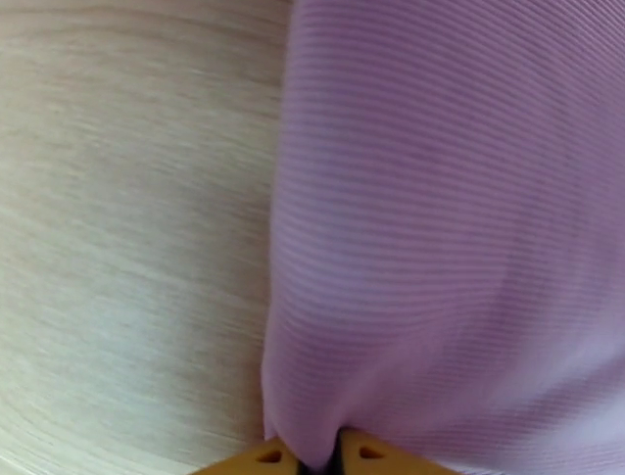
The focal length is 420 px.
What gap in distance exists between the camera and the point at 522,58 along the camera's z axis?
7.3 cm

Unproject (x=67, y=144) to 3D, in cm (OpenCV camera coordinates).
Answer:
(-5.3, -2.0, 7.5)

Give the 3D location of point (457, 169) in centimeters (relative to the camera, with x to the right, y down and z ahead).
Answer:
(2.8, -1.3, 7.6)

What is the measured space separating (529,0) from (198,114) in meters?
0.076

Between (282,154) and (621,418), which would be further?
(621,418)

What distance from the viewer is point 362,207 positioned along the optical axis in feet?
0.248

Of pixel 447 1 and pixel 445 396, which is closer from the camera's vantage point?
pixel 447 1

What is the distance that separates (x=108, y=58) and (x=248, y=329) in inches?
2.58

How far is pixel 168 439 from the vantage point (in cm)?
9.1

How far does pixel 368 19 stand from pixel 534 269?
6.4 centimetres

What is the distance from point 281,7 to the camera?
0.073m

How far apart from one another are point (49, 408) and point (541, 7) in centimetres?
16.0

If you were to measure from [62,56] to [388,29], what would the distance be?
0.069 m

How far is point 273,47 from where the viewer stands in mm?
74

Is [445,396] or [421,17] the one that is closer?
[421,17]

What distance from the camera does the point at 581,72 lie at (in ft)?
0.246

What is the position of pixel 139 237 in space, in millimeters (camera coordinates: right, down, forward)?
(-36, 0, 80)

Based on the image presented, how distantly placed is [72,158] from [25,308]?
4.0cm

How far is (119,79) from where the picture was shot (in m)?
0.073

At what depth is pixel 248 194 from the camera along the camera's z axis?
0.080 metres

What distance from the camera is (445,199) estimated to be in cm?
7.7
